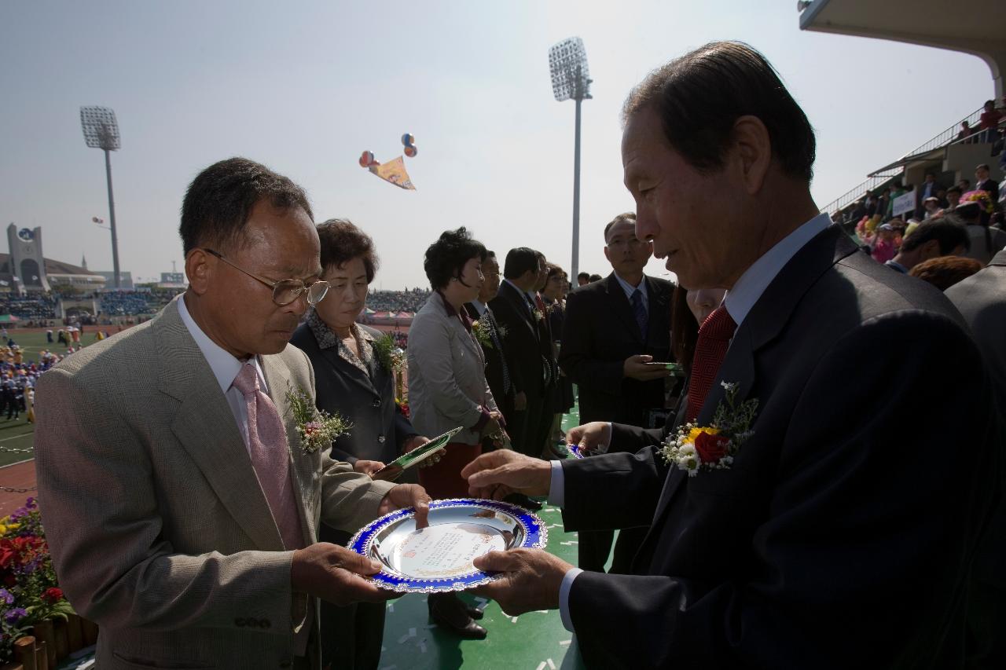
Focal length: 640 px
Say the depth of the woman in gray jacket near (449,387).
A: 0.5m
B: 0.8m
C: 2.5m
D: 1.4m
C
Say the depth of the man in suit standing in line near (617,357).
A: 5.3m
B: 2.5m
B
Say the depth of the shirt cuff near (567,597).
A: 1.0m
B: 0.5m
A
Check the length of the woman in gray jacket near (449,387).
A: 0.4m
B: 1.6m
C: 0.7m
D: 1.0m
B
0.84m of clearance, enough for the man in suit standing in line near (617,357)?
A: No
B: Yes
B
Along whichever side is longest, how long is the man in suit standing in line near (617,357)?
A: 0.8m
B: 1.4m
B
